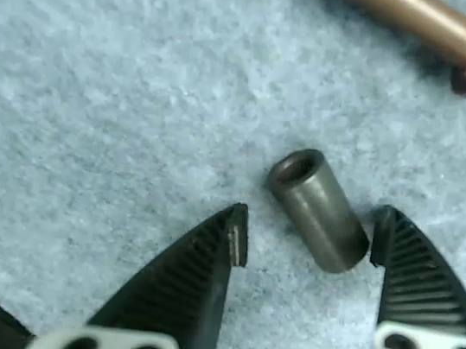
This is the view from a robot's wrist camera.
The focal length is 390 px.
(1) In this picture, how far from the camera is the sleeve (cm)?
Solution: 10.8
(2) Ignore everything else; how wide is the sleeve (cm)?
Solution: 1.7
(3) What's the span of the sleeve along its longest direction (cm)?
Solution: 3.8
